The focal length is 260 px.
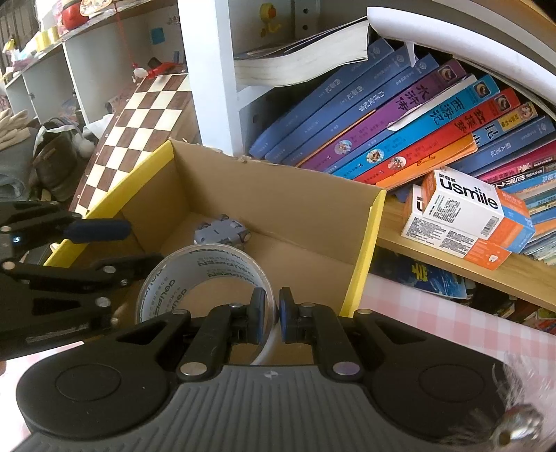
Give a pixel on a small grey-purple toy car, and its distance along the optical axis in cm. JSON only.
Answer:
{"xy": [221, 234], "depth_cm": 26.7}

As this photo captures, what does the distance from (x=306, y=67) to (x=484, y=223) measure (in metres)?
0.233

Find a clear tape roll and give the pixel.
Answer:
(205, 275)

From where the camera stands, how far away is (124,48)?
0.419 meters

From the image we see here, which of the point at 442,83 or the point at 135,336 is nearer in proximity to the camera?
the point at 135,336

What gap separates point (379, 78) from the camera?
211 mm

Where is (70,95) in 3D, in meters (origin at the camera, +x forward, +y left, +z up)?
(0.594, 0.684, 0.468)

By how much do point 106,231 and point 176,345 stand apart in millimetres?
139

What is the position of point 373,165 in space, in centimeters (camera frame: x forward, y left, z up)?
(28.2, -12.2, 7.9)

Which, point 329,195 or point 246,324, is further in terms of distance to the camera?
point 329,195

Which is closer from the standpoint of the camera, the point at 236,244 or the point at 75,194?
the point at 236,244

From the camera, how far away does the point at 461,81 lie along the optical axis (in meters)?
0.163

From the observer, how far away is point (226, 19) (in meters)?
0.157

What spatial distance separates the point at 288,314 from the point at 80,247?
206 mm

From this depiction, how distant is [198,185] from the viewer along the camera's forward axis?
29.9 cm

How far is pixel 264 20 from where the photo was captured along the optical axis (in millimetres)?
260

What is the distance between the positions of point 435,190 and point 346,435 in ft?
0.769

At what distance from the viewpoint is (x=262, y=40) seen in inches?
11.01

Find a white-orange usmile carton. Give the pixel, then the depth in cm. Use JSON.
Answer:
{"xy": [465, 212], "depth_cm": 20.3}

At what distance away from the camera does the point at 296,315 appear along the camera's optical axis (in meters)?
0.097

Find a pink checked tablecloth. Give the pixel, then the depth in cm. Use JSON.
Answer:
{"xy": [449, 321], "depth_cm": 23.5}
